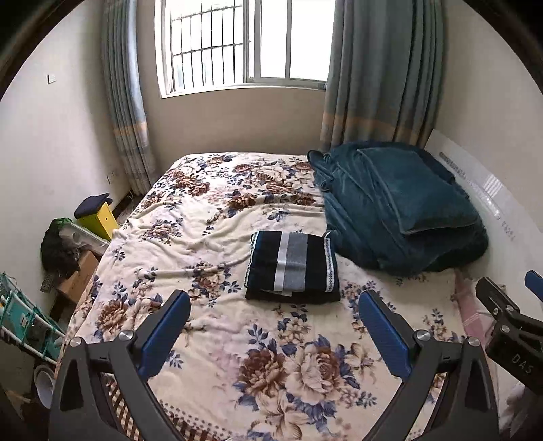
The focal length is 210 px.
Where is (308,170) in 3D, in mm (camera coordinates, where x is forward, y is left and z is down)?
(1206, -206, -367)

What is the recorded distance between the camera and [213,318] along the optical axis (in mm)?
562

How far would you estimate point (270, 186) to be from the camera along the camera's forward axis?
41.84 inches

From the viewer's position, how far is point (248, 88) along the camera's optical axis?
1.228 m

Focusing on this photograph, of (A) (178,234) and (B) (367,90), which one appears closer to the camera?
(A) (178,234)

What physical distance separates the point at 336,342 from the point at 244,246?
0.469 m

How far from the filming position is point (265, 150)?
1562 millimetres

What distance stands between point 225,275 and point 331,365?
447 mm

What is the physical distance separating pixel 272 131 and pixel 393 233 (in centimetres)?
118.0

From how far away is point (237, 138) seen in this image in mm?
1496

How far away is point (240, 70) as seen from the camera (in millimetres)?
1274

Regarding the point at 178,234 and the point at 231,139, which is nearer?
the point at 178,234

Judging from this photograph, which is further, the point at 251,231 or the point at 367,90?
the point at 367,90

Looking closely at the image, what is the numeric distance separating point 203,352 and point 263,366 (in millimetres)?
170

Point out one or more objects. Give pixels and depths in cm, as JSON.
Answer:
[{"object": "floral bedspread", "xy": [217, 217], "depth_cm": 87.6}, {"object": "yellow stool", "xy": [98, 217], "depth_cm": 108.3}]

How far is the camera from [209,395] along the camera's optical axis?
390 millimetres

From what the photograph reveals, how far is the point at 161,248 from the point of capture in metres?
0.732

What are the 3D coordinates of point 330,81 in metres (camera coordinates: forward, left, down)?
(1.117, -0.380, -1.021)
